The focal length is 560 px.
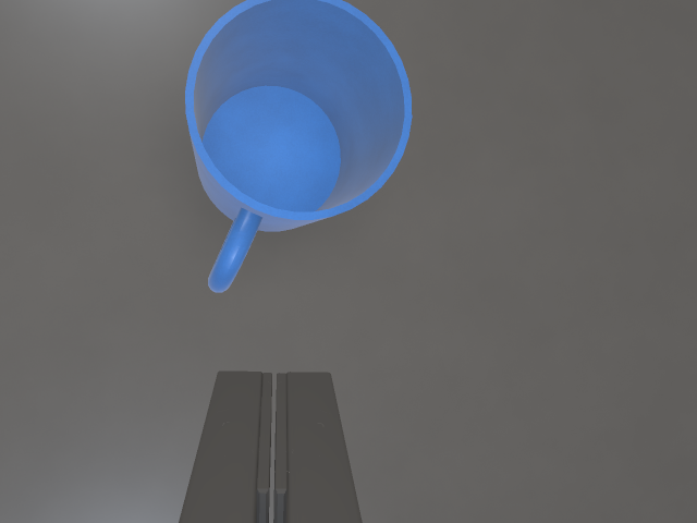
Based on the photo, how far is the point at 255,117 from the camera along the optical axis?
1.025ft

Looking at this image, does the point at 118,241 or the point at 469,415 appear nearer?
the point at 118,241

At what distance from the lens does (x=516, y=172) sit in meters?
0.354

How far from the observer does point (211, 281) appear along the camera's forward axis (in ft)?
0.764

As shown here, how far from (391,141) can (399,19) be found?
0.143m

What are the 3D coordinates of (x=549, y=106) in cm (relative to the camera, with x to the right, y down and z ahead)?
(12.4, -9.6, 35.9)

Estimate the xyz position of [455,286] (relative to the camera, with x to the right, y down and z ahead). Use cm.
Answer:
(6.4, 1.5, 34.6)

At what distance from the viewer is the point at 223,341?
31.4 cm

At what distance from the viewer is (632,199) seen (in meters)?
0.373

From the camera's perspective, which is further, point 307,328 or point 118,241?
point 307,328

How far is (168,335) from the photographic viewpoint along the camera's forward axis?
0.307 metres

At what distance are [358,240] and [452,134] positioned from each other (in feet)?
0.282

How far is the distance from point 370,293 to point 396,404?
0.068 meters

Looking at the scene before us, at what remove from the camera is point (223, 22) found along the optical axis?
200 mm

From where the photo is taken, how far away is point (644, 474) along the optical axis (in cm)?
37.8

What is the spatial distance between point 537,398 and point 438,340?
0.075 m

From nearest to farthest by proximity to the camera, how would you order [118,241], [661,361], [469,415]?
1. [118,241]
2. [469,415]
3. [661,361]
